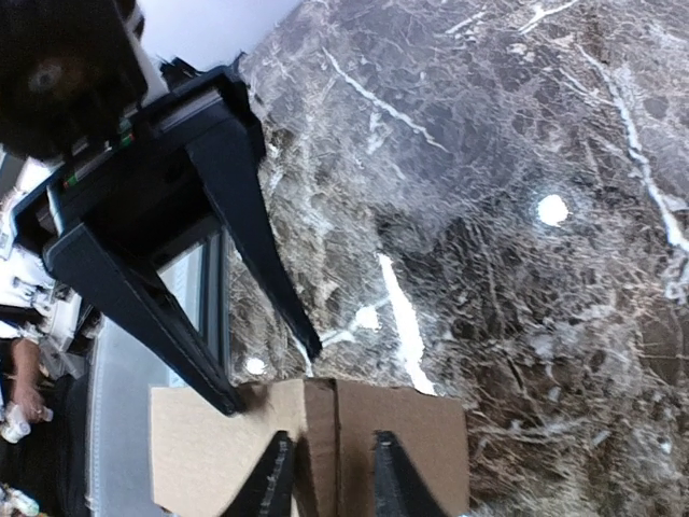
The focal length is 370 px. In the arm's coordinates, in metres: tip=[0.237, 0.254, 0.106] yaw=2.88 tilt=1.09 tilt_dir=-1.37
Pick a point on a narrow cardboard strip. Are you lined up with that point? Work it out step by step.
Narrow cardboard strip: pixel (321, 431)
Where the gripper would land if lowered vertically: (335, 446)
Error right in the picture ~ -0.001 m
Error up in the picture ~ 0.004 m
Picture right, in the arm's axes = (cos(yaw), sin(yaw)) = (cos(2.88), sin(2.88)) = (-0.966, 0.259)
Picture up, in the arm's axes = (-sin(yaw), cos(yaw)) = (-0.259, -0.966)
Move = error right * picture right + error up * picture up = -0.001 * (-0.966, 0.259) + 0.004 * (-0.259, -0.966) = (0.000, -0.004) m
Goal = tip + move = (0.237, 0.254) + (0.000, -0.004) = (0.237, 0.250) m
Distance to move = sqrt(0.000**2 + (-0.004)**2) = 0.004 m
Lined up (within 0.02 m)? 0.004 < 0.02, so yes
